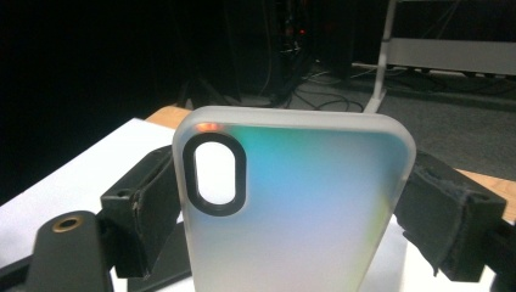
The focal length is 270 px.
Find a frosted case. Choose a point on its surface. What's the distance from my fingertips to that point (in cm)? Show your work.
Where the fingertips would meet: pixel (278, 160), depth ≈ 11.2 cm
Frosted case: pixel (292, 201), depth ≈ 8.3 cm
Forward = object depth − fingertip depth = 8.3 − 11.2 = -2.9 cm
Right of the fingertips ≈ 0.2 cm
Down from the fingertips ≈ 1.1 cm
Distance = √(forward² + right² + down²) = √((-2.9)² + 0.2² + 1.1²) = 3.1 cm
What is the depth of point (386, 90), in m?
1.735
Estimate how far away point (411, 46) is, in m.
1.395
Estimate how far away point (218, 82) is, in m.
1.586
